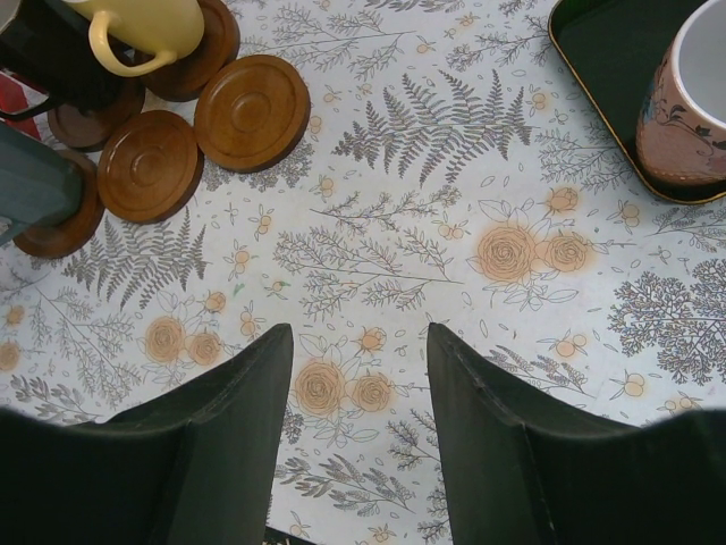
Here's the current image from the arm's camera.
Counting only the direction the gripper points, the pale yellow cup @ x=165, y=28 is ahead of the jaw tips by 314 mm.
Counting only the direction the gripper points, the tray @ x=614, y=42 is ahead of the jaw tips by 265 mm.
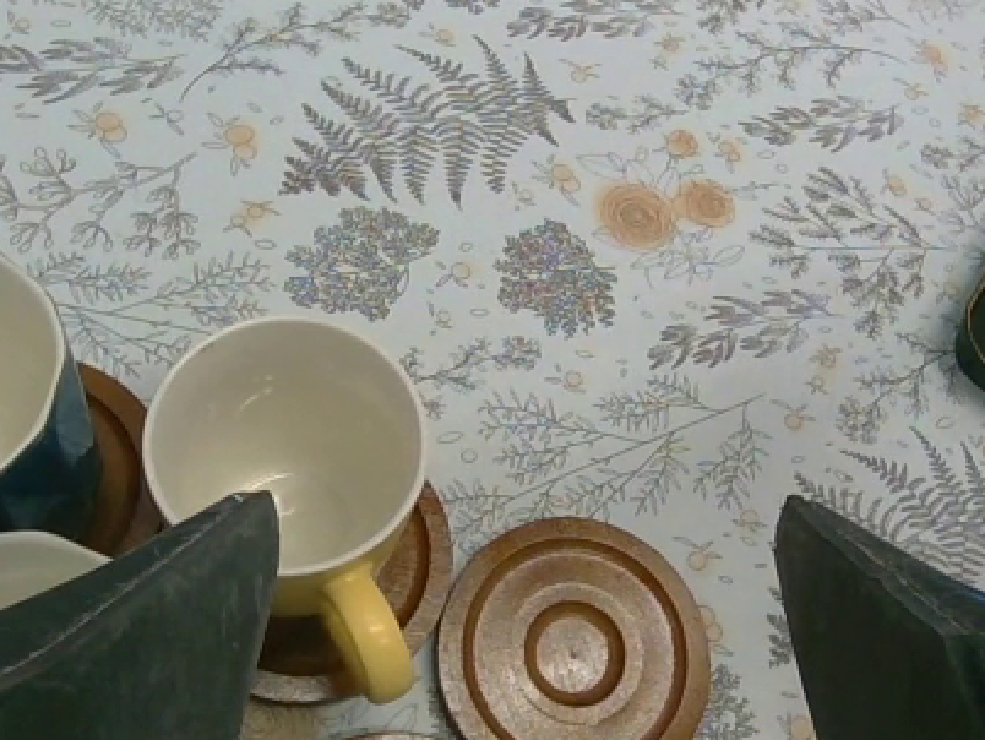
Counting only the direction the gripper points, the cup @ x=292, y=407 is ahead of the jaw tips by 117 mm.
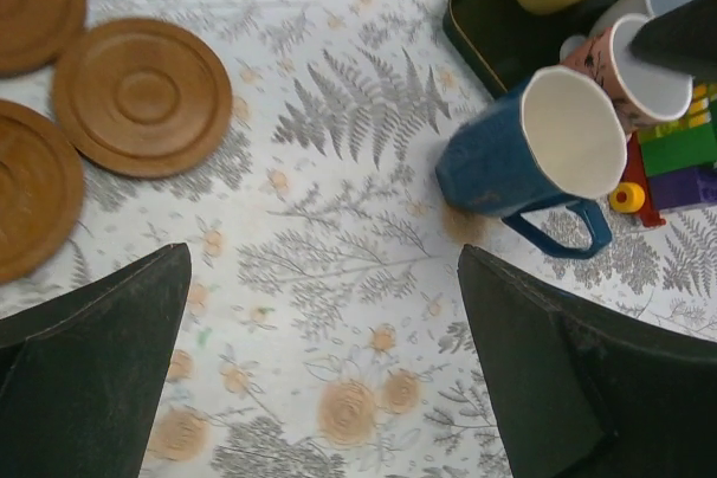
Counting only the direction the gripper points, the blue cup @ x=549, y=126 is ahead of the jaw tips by 148 mm.
